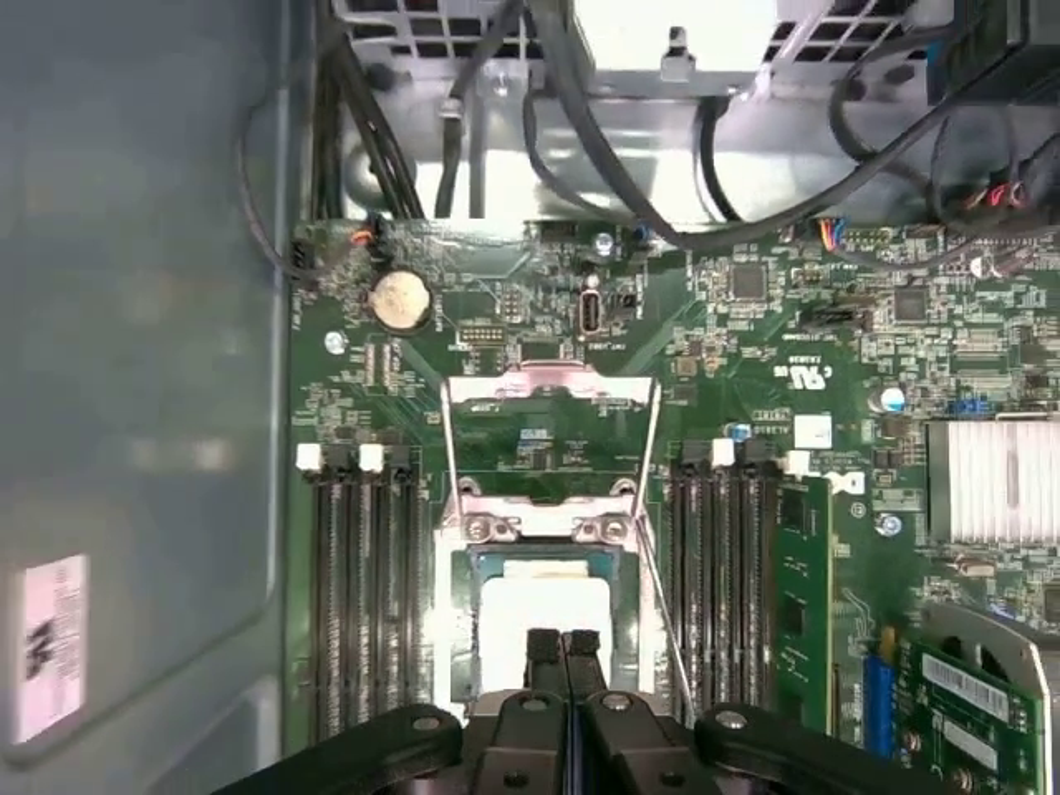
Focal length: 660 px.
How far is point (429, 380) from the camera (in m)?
0.231
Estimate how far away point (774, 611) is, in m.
0.220
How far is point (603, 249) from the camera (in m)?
0.233
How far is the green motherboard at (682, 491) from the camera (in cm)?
22.6
